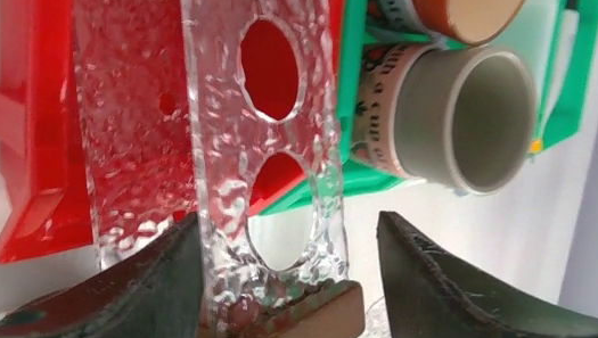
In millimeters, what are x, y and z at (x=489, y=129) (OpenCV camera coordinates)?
(92, -19, 236)

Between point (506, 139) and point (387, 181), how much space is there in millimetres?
100

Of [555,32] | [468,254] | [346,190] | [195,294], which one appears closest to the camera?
[195,294]

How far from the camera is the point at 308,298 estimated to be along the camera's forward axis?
0.15 metres

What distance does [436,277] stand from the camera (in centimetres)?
9.2

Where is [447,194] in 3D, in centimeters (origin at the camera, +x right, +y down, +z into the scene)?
(14.3, 2.4, 47.2)

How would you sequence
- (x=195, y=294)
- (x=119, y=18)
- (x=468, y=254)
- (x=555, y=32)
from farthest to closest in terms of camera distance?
(x=468, y=254), (x=555, y=32), (x=119, y=18), (x=195, y=294)

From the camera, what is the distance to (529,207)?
2.137ft

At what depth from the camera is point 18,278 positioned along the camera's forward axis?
0.21 meters

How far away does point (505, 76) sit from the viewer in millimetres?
221

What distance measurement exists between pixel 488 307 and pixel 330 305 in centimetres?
8.6

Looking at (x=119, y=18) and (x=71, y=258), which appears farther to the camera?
(x=71, y=258)

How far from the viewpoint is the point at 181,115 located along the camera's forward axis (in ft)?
0.66

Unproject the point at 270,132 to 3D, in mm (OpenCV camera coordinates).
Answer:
(-9, -11, 151)

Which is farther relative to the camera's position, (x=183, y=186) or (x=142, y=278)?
(x=183, y=186)

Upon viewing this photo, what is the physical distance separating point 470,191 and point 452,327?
0.15 metres

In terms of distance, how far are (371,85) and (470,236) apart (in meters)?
0.36

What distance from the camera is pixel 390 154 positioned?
0.749ft

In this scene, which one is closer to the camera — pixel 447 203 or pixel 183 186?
pixel 183 186

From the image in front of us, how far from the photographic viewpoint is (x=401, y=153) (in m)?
0.22

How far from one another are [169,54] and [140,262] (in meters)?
0.12

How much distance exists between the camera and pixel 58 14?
0.12 metres

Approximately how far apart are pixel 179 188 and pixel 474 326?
0.497 ft
